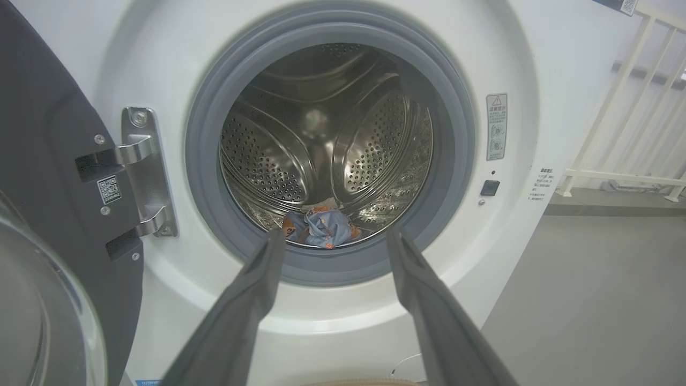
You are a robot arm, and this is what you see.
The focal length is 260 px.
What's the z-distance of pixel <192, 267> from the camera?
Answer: 0.317 metres
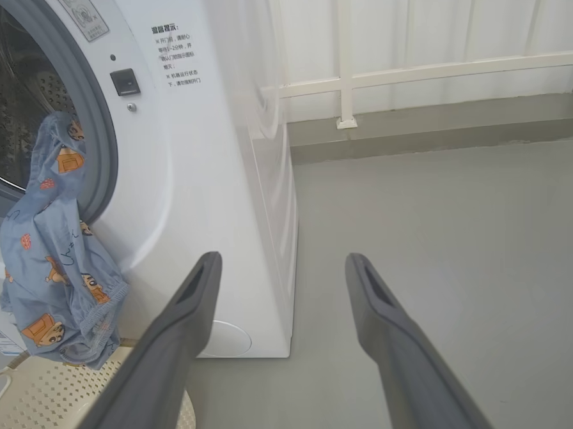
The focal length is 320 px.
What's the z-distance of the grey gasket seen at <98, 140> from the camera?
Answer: 0.322 metres
